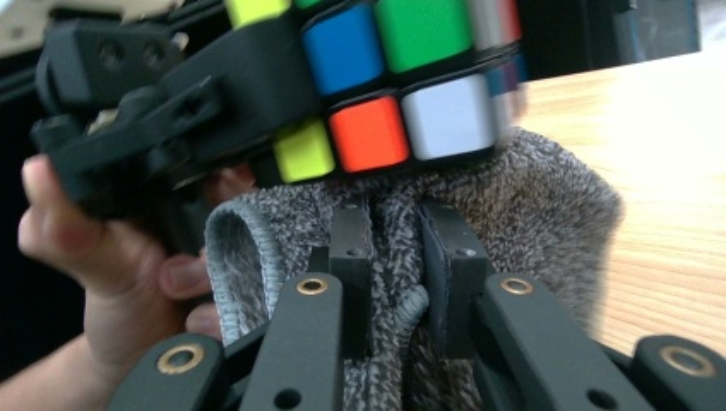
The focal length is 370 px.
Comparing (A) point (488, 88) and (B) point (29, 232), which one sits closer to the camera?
(A) point (488, 88)

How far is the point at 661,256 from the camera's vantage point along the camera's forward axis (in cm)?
21.6

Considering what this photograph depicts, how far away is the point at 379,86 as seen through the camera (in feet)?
0.26

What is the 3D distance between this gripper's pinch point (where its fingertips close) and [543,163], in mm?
51

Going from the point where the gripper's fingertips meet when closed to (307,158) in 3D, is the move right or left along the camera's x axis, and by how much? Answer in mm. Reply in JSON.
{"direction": "left", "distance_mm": 22}

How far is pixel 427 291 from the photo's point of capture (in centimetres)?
8.8

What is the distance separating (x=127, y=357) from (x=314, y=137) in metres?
0.14

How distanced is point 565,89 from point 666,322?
0.40m

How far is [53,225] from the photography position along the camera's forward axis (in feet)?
0.35

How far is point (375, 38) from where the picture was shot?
0.07 metres

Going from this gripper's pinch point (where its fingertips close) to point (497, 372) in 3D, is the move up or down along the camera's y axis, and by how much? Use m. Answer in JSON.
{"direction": "down", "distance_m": 0.023}

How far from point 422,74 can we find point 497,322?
4.9cm

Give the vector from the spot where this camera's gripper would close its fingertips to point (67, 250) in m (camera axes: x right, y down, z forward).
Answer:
(-0.100, 0.008, 0.002)

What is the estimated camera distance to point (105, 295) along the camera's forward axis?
141mm

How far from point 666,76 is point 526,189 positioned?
426 millimetres

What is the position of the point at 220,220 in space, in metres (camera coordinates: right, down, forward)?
(-0.038, 0.004, 0.100)

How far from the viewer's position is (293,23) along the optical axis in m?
0.08

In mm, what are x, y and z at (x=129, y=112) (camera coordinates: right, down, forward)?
(-59, -24, 94)

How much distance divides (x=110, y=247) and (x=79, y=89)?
0.197 feet

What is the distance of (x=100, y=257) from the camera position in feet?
0.41

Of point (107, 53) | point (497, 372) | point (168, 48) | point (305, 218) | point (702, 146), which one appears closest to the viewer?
point (497, 372)

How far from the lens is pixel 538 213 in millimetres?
113

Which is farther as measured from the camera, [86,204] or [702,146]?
[702,146]

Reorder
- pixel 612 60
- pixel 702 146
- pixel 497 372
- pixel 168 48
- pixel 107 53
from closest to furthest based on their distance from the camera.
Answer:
pixel 497 372, pixel 107 53, pixel 168 48, pixel 702 146, pixel 612 60

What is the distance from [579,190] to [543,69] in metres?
1.41

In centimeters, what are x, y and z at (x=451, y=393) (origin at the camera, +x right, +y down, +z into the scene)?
(2.1, 4.4, 8.7)

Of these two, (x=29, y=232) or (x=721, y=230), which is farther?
(x=721, y=230)
